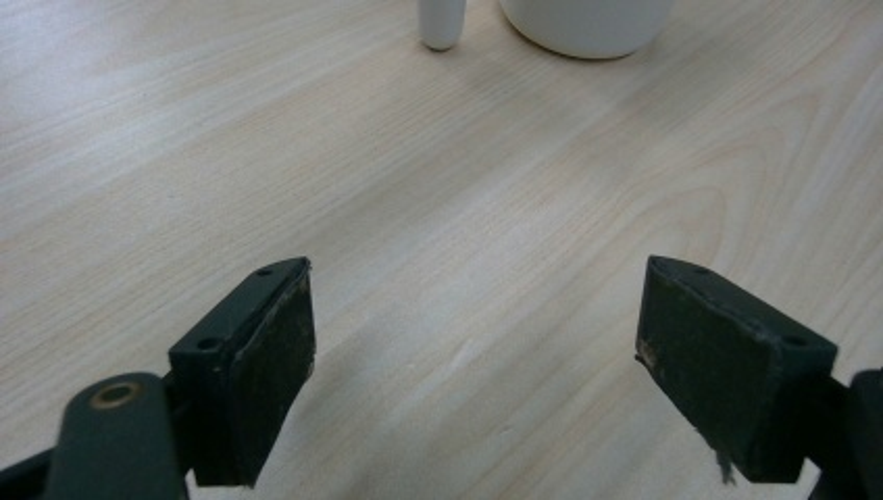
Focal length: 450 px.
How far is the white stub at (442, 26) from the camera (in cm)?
17.4
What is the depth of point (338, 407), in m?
0.110
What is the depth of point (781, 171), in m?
0.158
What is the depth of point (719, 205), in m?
0.149
